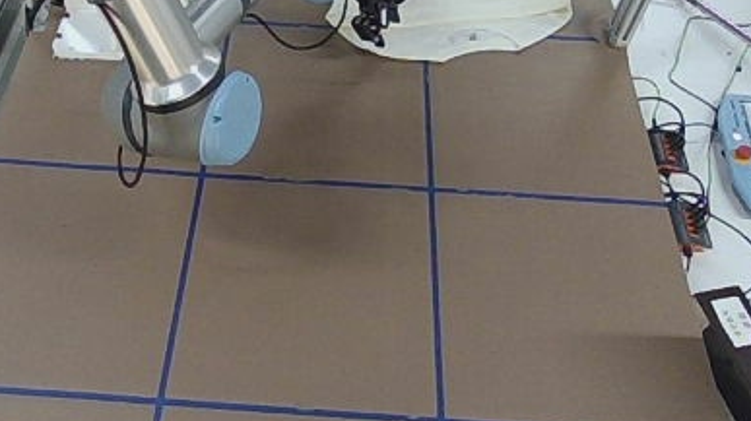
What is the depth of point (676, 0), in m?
1.67
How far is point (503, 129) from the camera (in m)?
1.31
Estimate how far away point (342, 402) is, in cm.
102.1
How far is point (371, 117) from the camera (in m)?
1.33
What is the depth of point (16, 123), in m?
1.31
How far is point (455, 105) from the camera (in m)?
1.35
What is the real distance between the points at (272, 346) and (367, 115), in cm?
49.1
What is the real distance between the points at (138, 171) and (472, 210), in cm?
58.1
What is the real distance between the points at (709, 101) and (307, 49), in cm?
84.0
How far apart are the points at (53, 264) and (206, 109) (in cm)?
47.1
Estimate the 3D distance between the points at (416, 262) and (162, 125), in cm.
49.6
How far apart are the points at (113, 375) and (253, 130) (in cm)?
42.3
